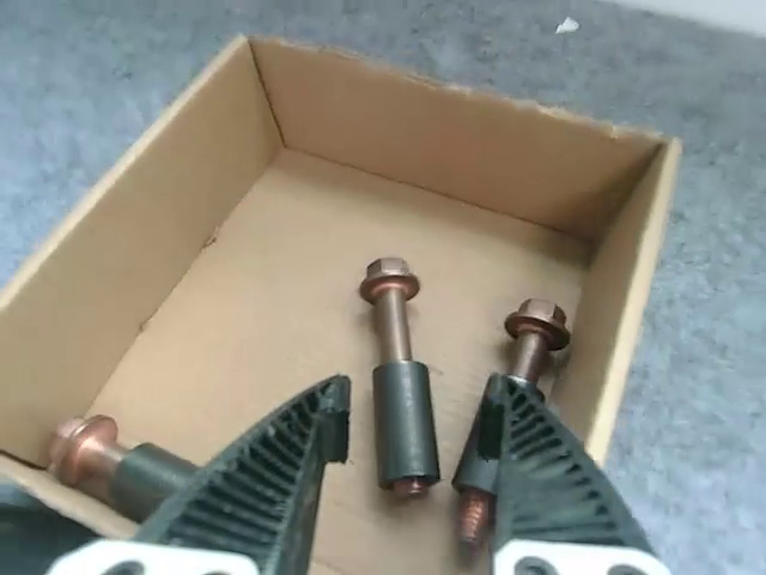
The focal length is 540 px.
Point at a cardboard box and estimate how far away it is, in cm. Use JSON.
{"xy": [189, 298], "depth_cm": 19.7}
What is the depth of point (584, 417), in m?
0.12
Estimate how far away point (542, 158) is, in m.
0.18
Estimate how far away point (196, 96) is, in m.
0.18
